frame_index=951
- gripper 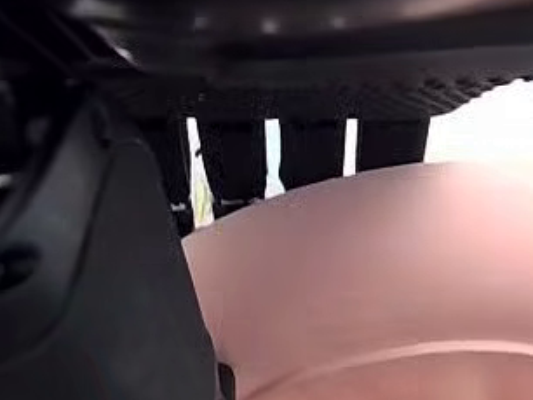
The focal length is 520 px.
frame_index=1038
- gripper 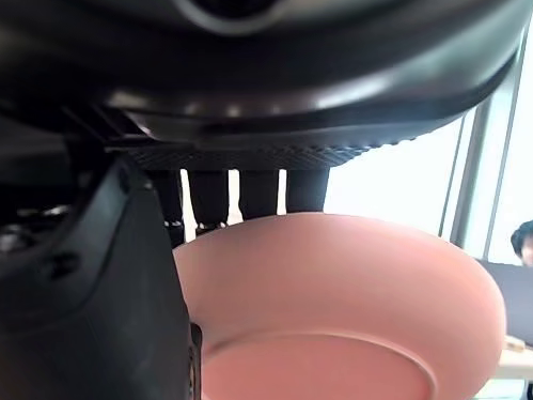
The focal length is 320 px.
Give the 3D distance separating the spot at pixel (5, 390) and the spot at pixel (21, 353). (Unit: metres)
0.010 m
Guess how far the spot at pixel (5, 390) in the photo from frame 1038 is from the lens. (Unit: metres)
0.050 m
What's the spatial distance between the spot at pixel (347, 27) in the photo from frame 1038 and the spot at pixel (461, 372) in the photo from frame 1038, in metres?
0.130 m
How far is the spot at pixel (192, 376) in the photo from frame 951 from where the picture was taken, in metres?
0.078 m
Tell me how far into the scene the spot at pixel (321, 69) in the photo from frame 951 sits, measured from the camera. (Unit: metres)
0.065 m
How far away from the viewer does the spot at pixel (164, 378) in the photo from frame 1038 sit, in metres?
0.069 m
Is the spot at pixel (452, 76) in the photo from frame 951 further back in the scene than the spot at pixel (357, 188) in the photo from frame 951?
Nope
